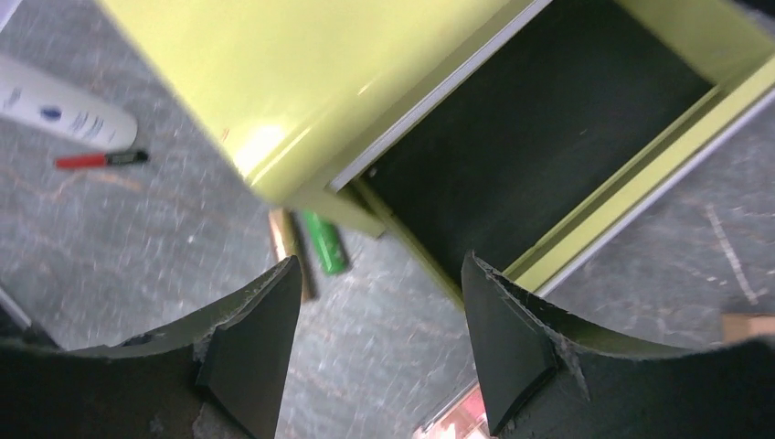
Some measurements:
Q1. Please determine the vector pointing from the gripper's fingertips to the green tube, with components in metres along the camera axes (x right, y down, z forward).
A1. (-0.048, -0.004, 0.169)

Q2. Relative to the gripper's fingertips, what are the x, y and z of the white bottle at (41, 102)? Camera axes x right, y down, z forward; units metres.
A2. (-0.267, -0.109, 0.156)

